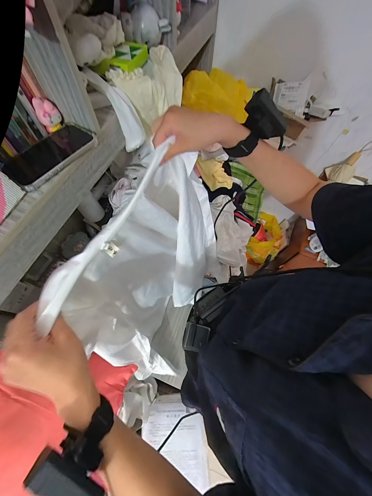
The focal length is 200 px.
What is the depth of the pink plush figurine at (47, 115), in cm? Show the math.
Edge pixels: (34, 97), (59, 129)
Physical size ≈ 7.2 cm
Size in pixels = √((59 − 34)² + (129 − 97)²) = 41 px
Depth = focal length × physical size ÷ size in pixels = 200 × 7.2 ÷ 41 = 35.1 cm
